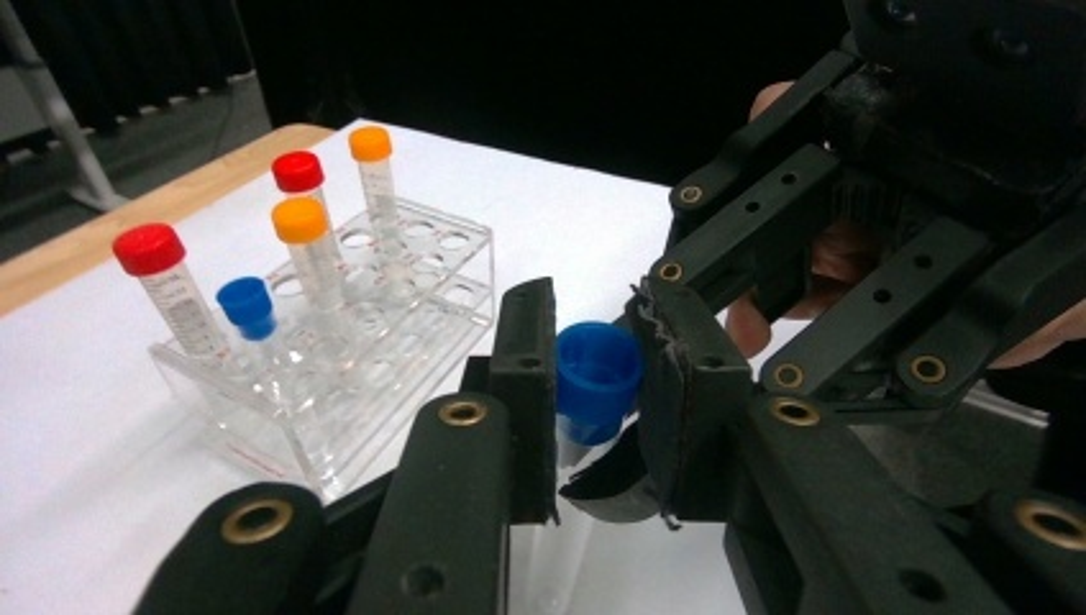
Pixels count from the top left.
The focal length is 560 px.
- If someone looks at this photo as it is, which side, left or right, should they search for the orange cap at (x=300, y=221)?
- Left
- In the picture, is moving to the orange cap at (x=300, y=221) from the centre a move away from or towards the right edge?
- Away from
